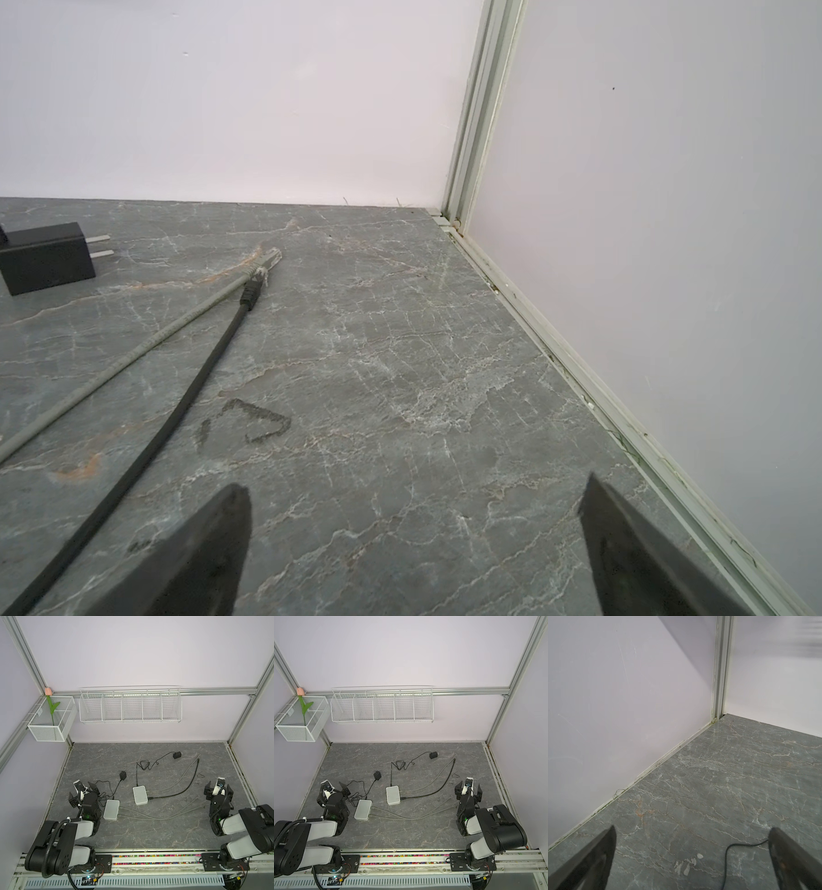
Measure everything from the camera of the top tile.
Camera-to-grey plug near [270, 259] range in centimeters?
Approximately 35.0 centimetres.
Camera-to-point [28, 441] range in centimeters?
Approximately 20.4 centimetres.
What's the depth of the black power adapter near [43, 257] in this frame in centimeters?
Approximately 27.5 centimetres.
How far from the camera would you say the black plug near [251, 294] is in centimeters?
Approximately 30.7 centimetres.
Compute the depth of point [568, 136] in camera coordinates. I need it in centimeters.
Approximately 39.1 centimetres.
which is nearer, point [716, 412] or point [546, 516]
Point [546, 516].
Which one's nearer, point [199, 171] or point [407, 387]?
Point [407, 387].
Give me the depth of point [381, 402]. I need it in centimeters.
Approximately 26.3 centimetres.
